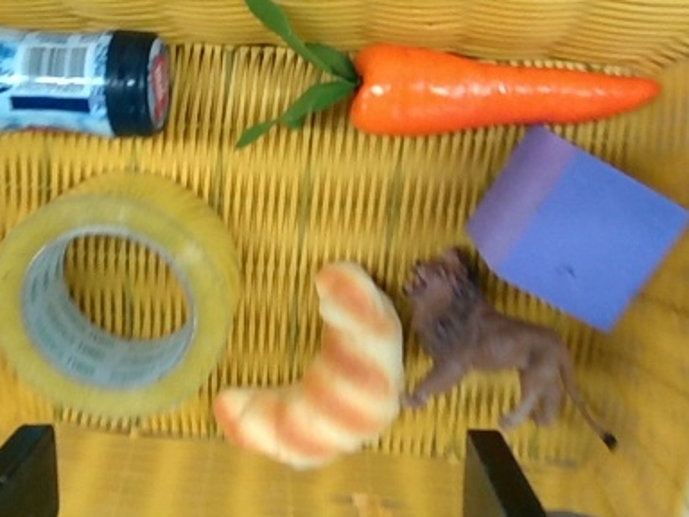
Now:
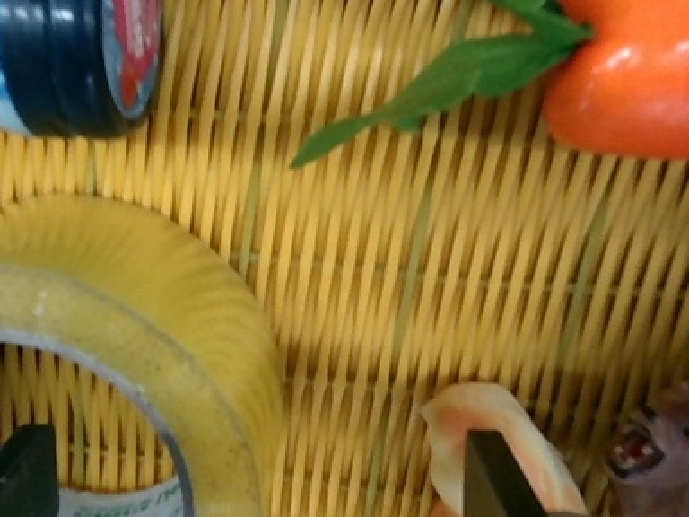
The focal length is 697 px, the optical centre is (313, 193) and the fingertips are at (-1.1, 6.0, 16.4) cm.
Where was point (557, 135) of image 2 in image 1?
[359, 127]
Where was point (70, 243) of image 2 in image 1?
[129, 190]
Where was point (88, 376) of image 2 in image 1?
[135, 266]
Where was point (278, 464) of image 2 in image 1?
[240, 315]
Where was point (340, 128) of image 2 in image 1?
[258, 128]
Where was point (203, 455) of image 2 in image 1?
[199, 285]
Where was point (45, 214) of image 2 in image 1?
[112, 179]
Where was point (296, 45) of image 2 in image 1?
[237, 88]
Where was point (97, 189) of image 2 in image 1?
[137, 166]
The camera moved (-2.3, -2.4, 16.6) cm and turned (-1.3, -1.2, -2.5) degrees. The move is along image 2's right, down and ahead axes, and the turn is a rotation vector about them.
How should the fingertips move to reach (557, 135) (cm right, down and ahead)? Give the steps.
Match in image 1: (359, 127)
Lens distortion: small
Corrected for the turn = (359, 127) rotated by (1.3, 1.2, 2.5) degrees = (377, 113)
Disparity in x = 377 − 557 = -180 px
Pixels from centre = 377 − 313 = 64 px
Depth = (focal length × move right − pixels from centre × move ahead) ÷ disparity = (697 × (-2.3) − 64 × 16.6) ÷ (-180) = (-1603.1 − 1062.4) ÷ (-180) = -2665.5 ÷ (-180) = 14.8 cm
Right of the camera = (x − centre x) × depth ÷ focal length = (557 − 313) × 14.8 ÷ 697 = 5.2 cm
Down from the camera = (y − centre y) × depth ÷ focal length = (135 − 193) × 14.8 ÷ 697 = -1.2 cm
From the fingertips = (right, down, depth) − fingertips = (5.2, -1.2, 14.8) − (-1.1, 6.0, 16.4) = (6.3, -7.2, -1.6) cm
Is that point where the fingertips would close? no
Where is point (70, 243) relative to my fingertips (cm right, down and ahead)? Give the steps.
Match in image 1: (129, 190)
Lens distortion: small
Corrected for the turn = (129, 190) rotated by (1.3, 1.2, 2.5) degrees = (145, 167)
Disparity in y = 167 − 243 = -76 px
Pixels from centre = 167 − 193 = -26 px
Depth = (focal length × move down − pixels from centre × move ahead) ÷ disparity = (697 × (-2.4) − (-26) × 16.6) ÷ (-76) = (-1672.8 − (-431.6)) ÷ (-76) = -1241.2 ÷ (-76) = 16.3 cm
Right of the camera = (x − centre x) × depth ÷ focal length = (70 − 313) × 16.3 ÷ 697 = -5.7 cm
Down from the camera = (y − centre y) × depth ÷ focal length = (243 − 193) × 16.3 ÷ 697 = 1.2 cm
From the fingertips = (right, down, depth) − fingertips = (-5.7, 1.2, 16.3) − (-1.1, 6.0, 16.4) = (-4.6, -4.8, -0.1) cm
Is that point where the fingertips would close? no
